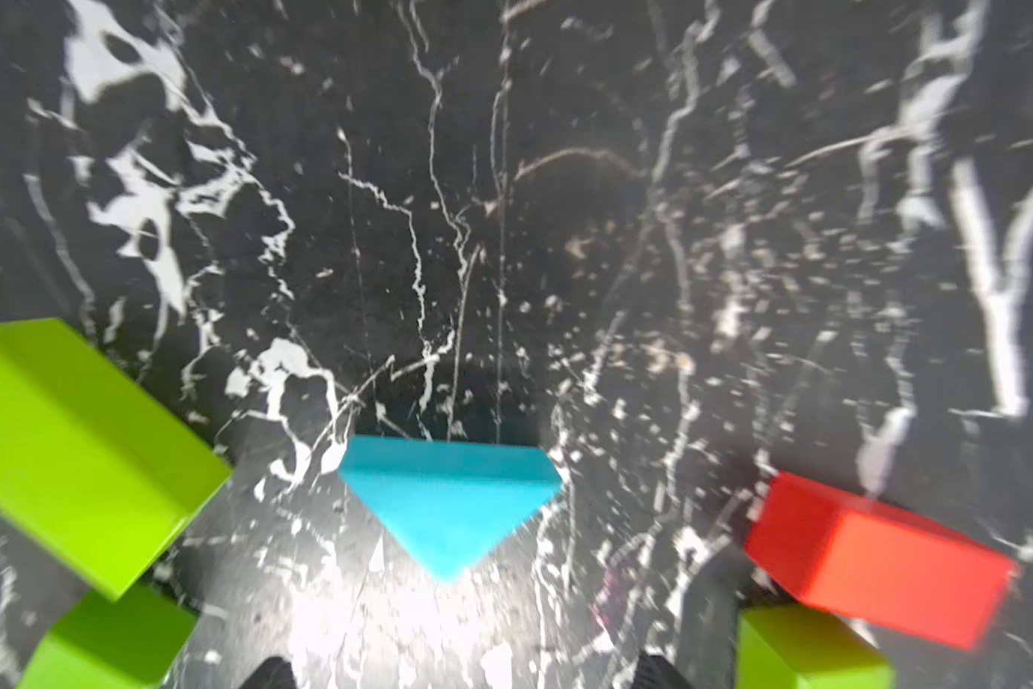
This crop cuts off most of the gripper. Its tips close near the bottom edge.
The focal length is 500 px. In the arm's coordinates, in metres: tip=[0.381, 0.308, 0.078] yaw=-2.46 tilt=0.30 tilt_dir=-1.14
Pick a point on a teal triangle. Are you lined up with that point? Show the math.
Teal triangle: pixel (445, 501)
Where the gripper would land: (464, 582)
Error right in the image ~ -0.004 m
Error up in the image ~ 0.022 m
Image right, in the arm's axes = (cos(yaw), sin(yaw)) = (cos(-2.46), sin(-2.46)) = (-0.777, -0.630)
Image up, in the arm's axes = (-sin(yaw), cos(yaw)) = (0.630, -0.777)
Move = error right * image right + error up * image up = -0.004 * (-0.777, -0.630) + 0.022 * (0.630, -0.777) = (0.017, -0.015) m
New position = tip + move = (0.381, 0.308) + (0.017, -0.015) = (0.398, 0.293) m
Length of the move = sqrt(0.017**2 + (-0.015)**2) = 0.023 m
Lined up (within 0.02 m)? 0.023 >= 0.02, so no
